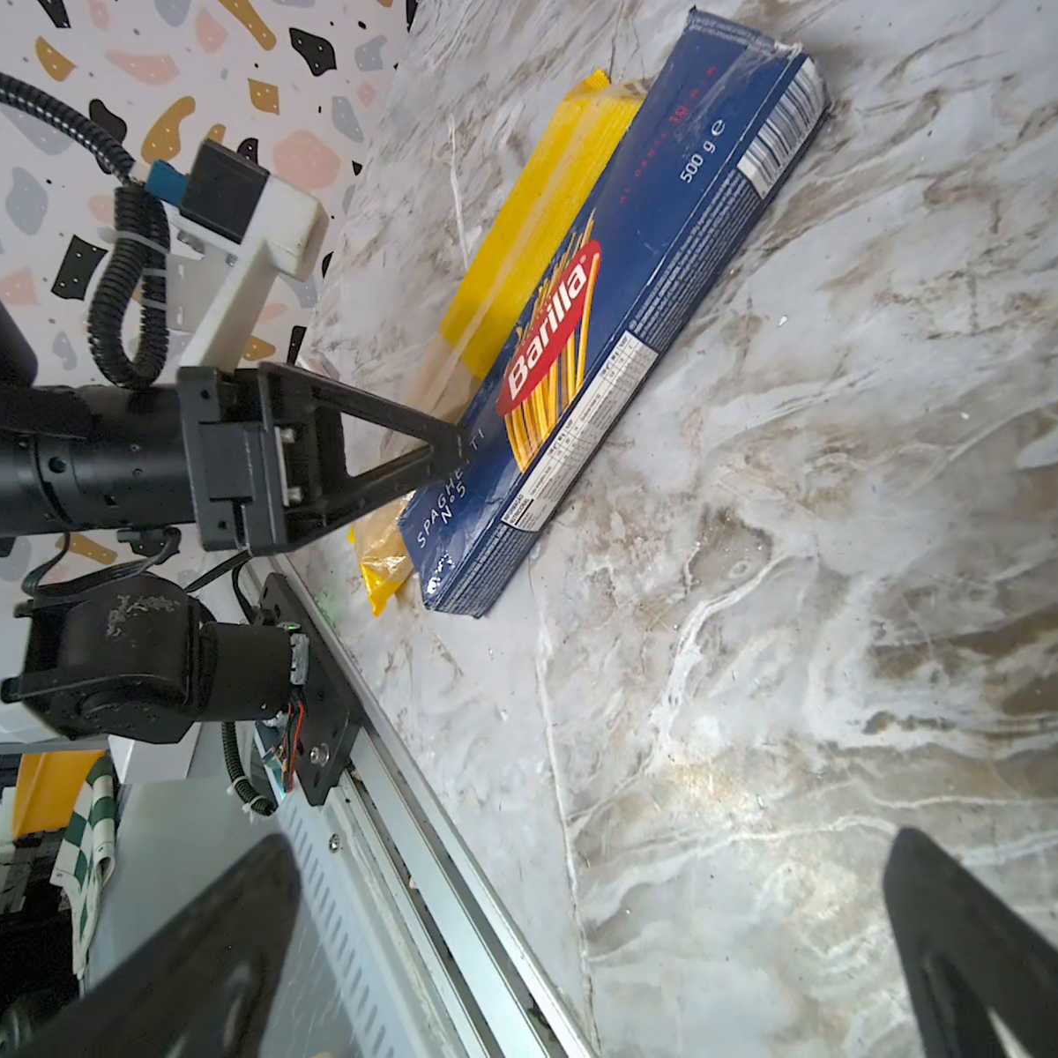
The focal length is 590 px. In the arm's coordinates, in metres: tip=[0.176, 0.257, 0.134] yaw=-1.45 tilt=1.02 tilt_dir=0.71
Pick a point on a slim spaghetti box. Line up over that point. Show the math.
Slim spaghetti box: at (737, 100)
Going straight down, the gripper lands at: (862, 811)
Gap right in the picture ≈ 0.001 m
Gap up in the picture ≈ 0.232 m
Picture right, in the arm's axes = (cos(yaw), sin(yaw)) = (cos(-1.45), sin(-1.45)) = (0.121, -0.993)
Picture up, in the arm's axes = (-sin(yaw), cos(yaw)) = (0.993, 0.121)
Move = gap right · picture right + gap up · picture up = 0.001 · (0.121, -0.993) + 0.232 · (0.993, 0.121) = (0.230, 0.027) m
Goal = tip + move = (0.176, 0.257) + (0.230, 0.027) = (0.406, 0.284) m
Length of the move = √(0.230² + 0.027²) = 0.232 m
Already lined up (within 0.02 m)? 0.232 ≥ 0.02, so no
